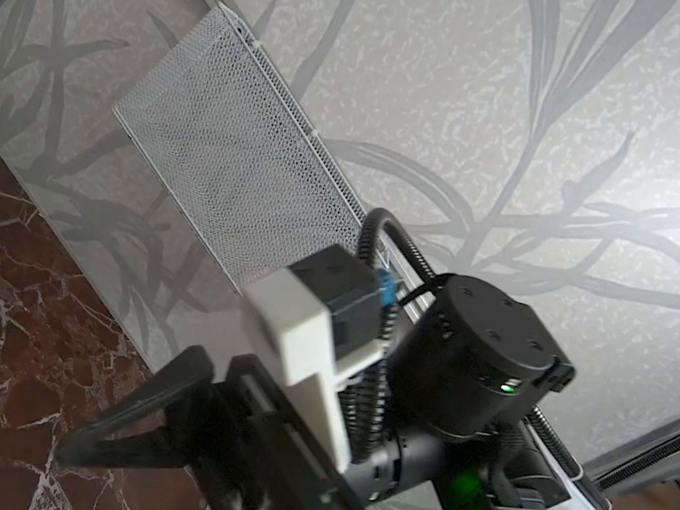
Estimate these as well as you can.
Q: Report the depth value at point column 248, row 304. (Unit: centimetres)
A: ~17.7 centimetres
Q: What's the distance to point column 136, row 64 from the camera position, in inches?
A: ~26.4 inches
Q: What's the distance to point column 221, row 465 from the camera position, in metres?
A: ~0.244 metres
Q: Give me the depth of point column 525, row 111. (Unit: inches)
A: ~26.3 inches
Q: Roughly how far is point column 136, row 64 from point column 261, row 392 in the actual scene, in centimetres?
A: ~59.3 centimetres
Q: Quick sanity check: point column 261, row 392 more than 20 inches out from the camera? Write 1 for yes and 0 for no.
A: 0
